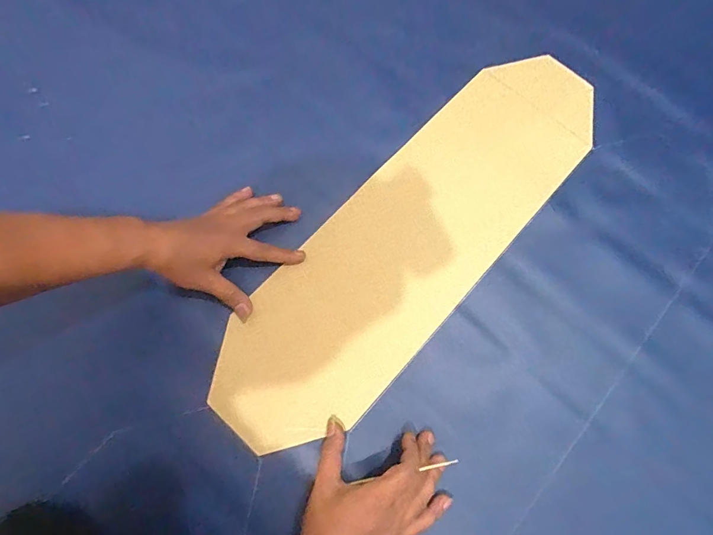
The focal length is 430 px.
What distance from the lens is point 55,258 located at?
1.172 feet

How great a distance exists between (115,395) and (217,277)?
0.537ft

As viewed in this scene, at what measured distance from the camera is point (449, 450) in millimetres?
454

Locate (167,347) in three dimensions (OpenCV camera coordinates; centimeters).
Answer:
(-20.6, 8.7, 46.6)

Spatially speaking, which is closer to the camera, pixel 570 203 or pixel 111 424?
pixel 111 424

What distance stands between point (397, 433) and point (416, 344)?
96mm

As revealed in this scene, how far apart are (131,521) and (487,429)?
1.230 feet

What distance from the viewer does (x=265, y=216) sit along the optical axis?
49.9cm

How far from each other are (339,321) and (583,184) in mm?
345

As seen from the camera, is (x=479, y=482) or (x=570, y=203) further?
(x=570, y=203)

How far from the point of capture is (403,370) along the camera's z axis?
0.473m

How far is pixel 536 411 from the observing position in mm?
468

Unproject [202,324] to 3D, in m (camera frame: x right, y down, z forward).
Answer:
(-0.171, 0.063, 0.475)

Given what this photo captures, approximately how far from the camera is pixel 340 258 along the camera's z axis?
19.98 inches

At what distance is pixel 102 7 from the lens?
0.622 meters

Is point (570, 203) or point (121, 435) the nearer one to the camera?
point (121, 435)

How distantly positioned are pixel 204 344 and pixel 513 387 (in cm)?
34.8

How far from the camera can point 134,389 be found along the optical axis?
456 millimetres

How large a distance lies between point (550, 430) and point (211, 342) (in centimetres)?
37.8

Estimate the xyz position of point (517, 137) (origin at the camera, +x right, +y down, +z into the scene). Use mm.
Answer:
(209, -169, 557)

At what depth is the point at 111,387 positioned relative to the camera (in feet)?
1.492
